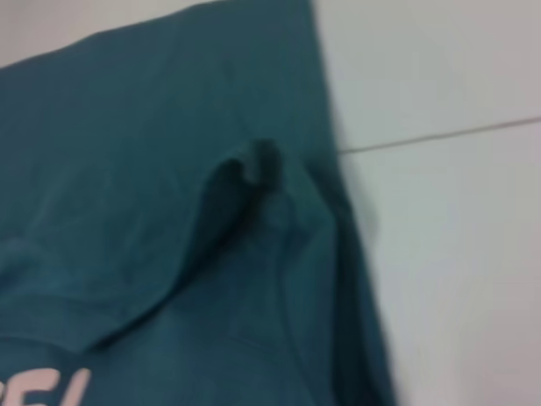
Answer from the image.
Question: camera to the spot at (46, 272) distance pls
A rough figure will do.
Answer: ~15 in.

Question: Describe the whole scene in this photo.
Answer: A dark teal piece of fabric, which looks like a garment, lies rumpled on a smooth, pale surface. It has a raised fold near the middle, and part of some light lettering shows at the lower left. The picture is somewhat blurry, and a thin dark line crosses the pale surface on the right.

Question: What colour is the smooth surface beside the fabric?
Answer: The surface is whitish, with a slight grey or pink tint.

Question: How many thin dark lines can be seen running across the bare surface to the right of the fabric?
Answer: There is one thin dark line.

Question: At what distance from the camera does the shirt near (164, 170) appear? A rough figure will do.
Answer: ~16 in.

